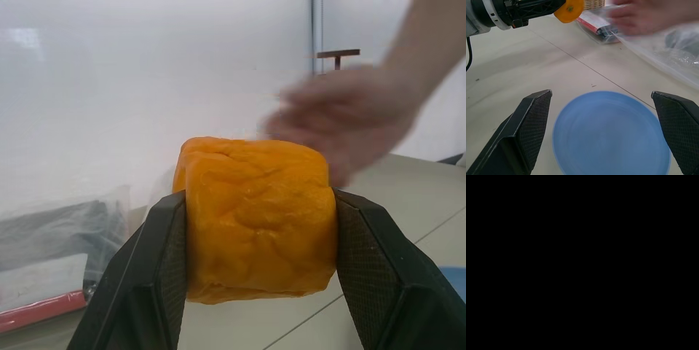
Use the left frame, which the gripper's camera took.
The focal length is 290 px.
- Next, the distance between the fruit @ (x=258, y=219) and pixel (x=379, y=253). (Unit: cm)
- about 3.1 centimetres
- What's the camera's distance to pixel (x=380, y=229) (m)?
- about 0.071 metres
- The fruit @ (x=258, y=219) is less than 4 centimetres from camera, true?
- no
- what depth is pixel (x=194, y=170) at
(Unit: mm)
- about 87 millimetres
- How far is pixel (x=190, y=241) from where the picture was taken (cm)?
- about 8.1 centimetres
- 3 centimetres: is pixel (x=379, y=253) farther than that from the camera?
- yes
